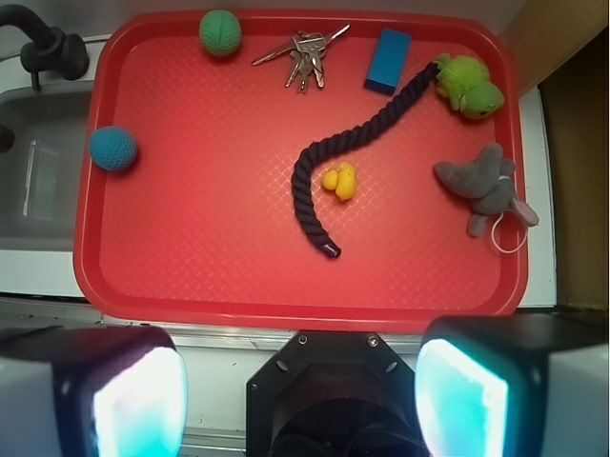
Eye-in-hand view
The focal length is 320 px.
From where this photo was taken, how far away is the spot at x=547, y=210? (Unit: metres)
=> approx. 0.305 meters
How far into the scene is the red tray at x=285, y=310, counting from the camera? (Unit: metres)
=> approx. 0.288 meters
Give a pixel on the blue ball, and its distance along the optical axis in metres.
=> x=113, y=148, 0.286 meters
What distance separates the green ball from the camera? (Unit: metres)
=> approx. 0.299 meters
